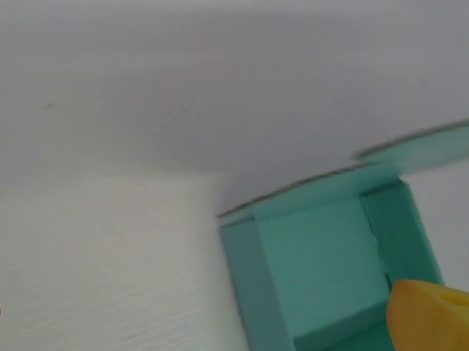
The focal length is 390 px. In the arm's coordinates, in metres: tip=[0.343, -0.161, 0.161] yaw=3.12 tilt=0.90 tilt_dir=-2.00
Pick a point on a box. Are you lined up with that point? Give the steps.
Box: pixel (320, 282)
Where the gripper would land if it went straight down: (71, 299)
Offset right in the image ≈ 0.180 m
Offset up in the image ≈ 0.013 m
Image right, in the arm's axes = (cos(yaw), sin(yaw)) = (cos(3.12), sin(3.12)) = (-1.000, 0.022)
Image up, in the arm's axes = (-sin(yaw), cos(yaw)) = (-0.022, -1.000)
Move = offset right · image right + offset up · image up = 0.180 · (-1.000, 0.022) + 0.013 · (-0.022, -1.000) = (-0.180, -0.009) m
New position = tip + move = (0.343, -0.161) + (-0.180, -0.009) = (0.163, -0.170) m
Length of the move = √((-0.180)² + (-0.009)²) = 0.180 m
Lined up (within 0.02 m)? 0.180 ≥ 0.02, so no
